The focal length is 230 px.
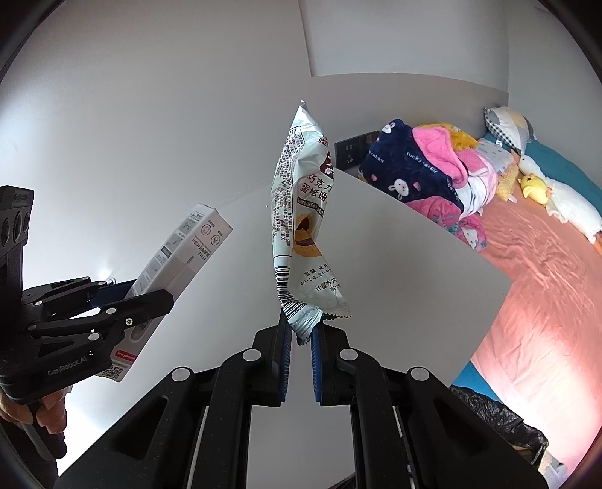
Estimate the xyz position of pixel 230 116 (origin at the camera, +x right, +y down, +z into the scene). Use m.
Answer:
(-0.132, -0.255, 0.362)

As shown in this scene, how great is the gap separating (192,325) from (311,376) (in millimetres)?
176

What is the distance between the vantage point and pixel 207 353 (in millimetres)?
254

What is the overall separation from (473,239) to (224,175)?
0.670 metres

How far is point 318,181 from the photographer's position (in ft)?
0.397

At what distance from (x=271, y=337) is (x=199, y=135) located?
401 mm

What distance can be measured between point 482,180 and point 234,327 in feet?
2.761

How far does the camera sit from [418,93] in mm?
579

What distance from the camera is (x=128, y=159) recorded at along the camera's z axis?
0.968 feet

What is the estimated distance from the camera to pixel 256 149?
0.435 metres

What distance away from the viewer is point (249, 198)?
18.69 inches

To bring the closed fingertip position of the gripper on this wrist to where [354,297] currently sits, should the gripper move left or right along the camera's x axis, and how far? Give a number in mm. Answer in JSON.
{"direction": "right", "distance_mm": 65}

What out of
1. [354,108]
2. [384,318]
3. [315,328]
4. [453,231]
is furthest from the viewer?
[354,108]

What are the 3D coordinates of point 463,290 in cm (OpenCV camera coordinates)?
(22.2, 5.1, 25.7)

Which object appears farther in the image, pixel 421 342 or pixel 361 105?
pixel 361 105

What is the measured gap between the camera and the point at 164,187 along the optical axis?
14.54 inches

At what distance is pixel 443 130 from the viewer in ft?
1.372

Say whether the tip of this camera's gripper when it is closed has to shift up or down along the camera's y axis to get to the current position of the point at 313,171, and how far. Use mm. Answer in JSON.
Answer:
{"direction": "up", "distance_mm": 80}

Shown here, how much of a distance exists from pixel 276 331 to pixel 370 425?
58mm

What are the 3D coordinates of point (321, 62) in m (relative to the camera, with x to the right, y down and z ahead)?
(0.044, -0.416, 0.377)

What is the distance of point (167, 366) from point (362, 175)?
0.622 meters

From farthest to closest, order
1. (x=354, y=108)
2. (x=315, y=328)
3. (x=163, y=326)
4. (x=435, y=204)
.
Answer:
(x=354, y=108) → (x=435, y=204) → (x=163, y=326) → (x=315, y=328)

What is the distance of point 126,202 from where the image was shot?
334 millimetres

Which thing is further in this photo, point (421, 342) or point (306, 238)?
point (421, 342)

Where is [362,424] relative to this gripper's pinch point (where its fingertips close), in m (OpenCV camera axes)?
(0.015, 0.008, -0.082)

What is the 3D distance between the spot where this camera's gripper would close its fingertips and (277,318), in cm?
15.9

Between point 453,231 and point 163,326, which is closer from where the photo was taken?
point 163,326
